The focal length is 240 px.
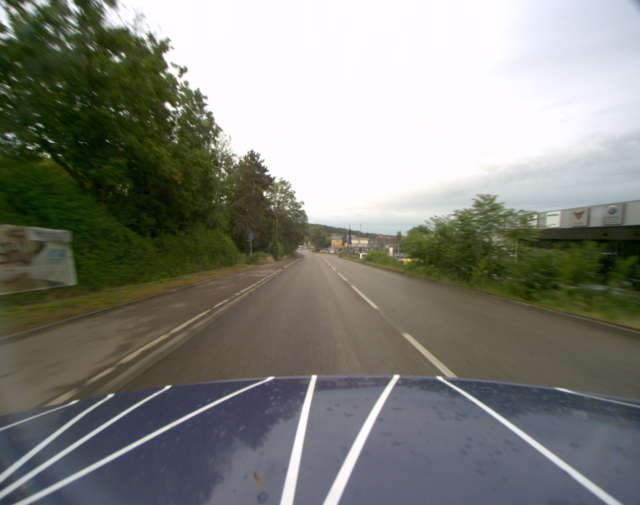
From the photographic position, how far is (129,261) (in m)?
8.41

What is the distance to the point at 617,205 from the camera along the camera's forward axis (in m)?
14.9

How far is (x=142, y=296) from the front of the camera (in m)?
7.30

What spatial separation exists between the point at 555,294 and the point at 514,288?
907mm

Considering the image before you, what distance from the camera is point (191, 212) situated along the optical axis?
11150 mm

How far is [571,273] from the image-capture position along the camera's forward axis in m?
6.33

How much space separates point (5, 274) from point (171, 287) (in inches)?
175

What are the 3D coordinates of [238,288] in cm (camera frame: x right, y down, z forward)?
(-340, 148, 1004)

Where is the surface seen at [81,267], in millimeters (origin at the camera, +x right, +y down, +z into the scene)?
(-6553, 413, 6529)

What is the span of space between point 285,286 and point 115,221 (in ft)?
22.8

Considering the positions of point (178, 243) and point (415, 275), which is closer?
point (178, 243)

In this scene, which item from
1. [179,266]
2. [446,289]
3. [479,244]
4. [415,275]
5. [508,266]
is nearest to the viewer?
[508,266]

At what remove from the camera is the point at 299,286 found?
11.3 meters

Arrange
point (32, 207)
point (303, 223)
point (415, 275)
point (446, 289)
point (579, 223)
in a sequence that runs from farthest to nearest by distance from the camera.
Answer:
point (303, 223) > point (579, 223) > point (415, 275) > point (446, 289) > point (32, 207)

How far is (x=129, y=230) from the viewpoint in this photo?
10.3 metres

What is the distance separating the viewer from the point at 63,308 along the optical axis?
222 inches

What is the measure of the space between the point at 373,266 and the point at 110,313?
19558mm

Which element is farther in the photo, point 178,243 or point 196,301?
point 178,243

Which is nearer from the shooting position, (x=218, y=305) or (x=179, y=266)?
(x=218, y=305)

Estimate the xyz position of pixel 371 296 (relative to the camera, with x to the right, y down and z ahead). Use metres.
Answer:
(1.79, 1.55, 8.59)

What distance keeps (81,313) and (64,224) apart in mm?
2597

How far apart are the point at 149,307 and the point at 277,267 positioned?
1413cm

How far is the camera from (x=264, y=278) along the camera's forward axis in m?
13.5
